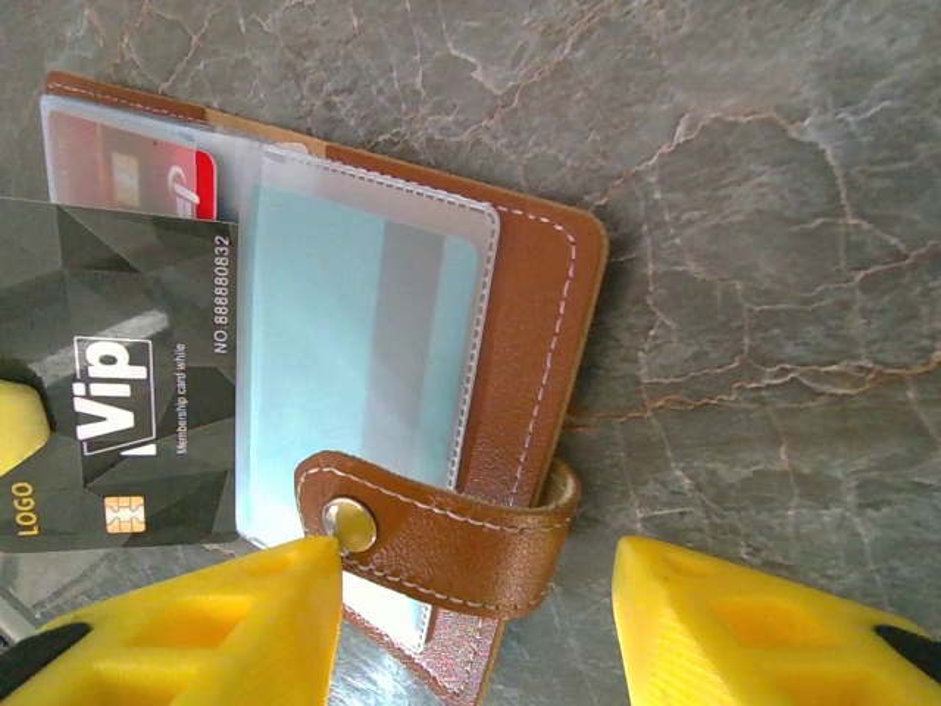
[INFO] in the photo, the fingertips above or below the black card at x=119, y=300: below
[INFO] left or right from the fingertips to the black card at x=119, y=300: left
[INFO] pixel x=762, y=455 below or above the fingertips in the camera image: above
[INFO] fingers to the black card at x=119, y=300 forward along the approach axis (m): 0.04
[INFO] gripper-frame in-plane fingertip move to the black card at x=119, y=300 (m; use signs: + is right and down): (-0.08, -0.03)
